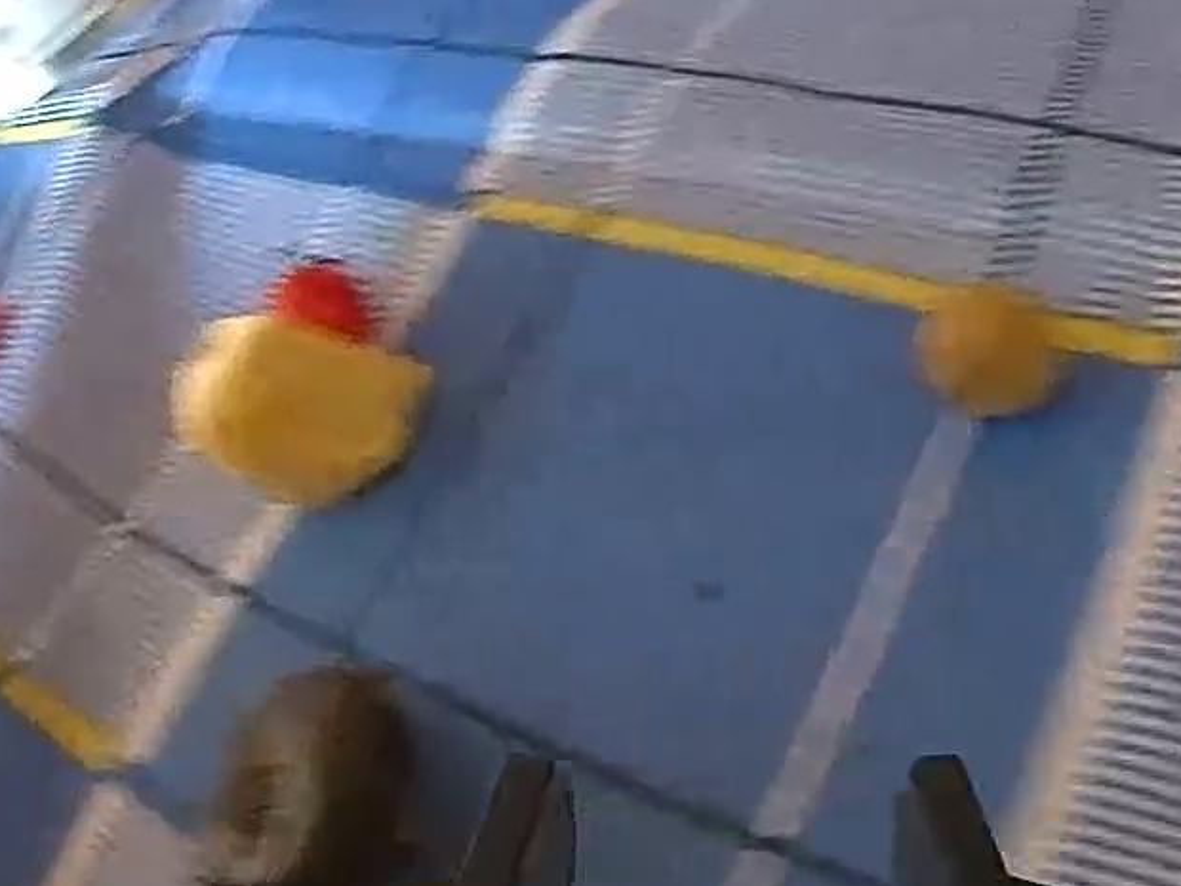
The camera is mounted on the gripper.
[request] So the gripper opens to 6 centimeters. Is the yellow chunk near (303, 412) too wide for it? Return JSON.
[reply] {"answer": false}
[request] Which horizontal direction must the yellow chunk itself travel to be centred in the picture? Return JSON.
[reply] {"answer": "right"}
